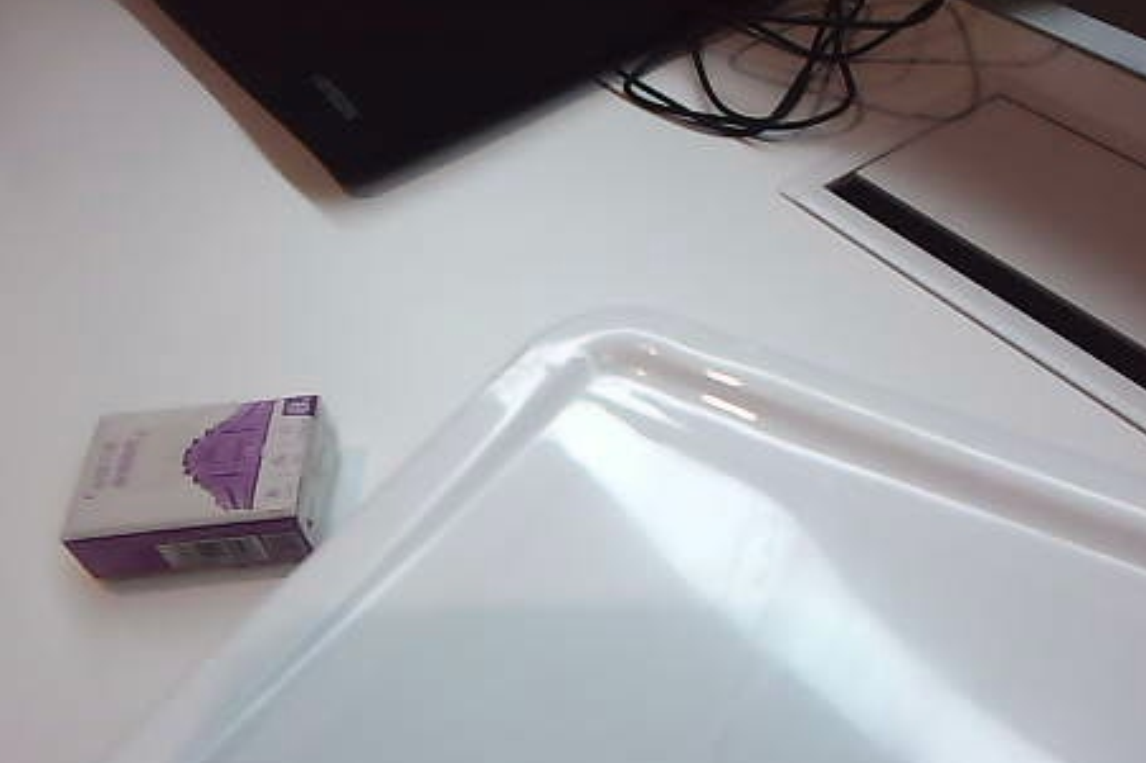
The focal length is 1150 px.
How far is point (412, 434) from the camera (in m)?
0.399
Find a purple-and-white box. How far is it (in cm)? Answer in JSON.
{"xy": [191, 487], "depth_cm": 35.5}
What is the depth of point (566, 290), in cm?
44.0
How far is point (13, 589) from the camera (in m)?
0.376
